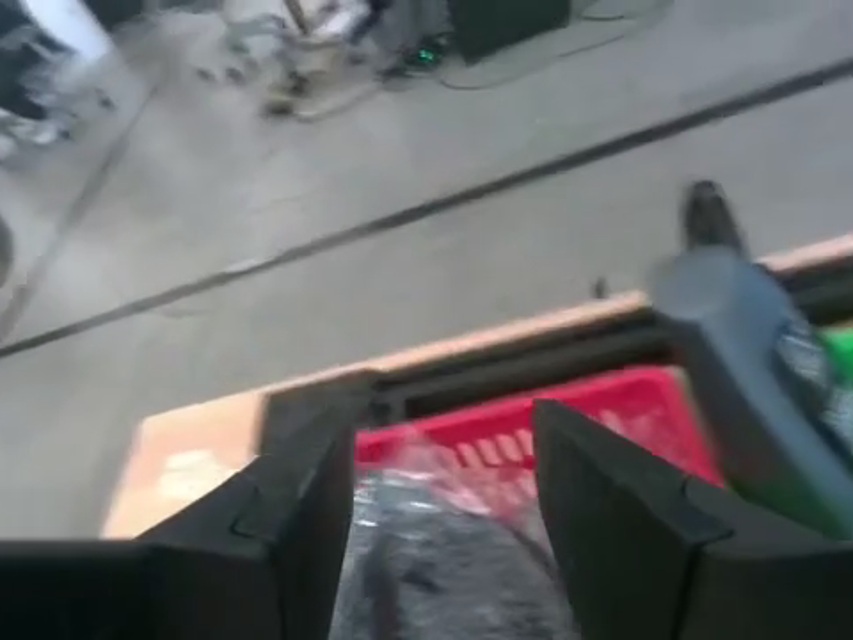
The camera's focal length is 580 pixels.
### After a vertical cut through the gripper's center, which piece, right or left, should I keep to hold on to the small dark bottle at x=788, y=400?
Right

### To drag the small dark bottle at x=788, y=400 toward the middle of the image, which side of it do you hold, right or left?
Left

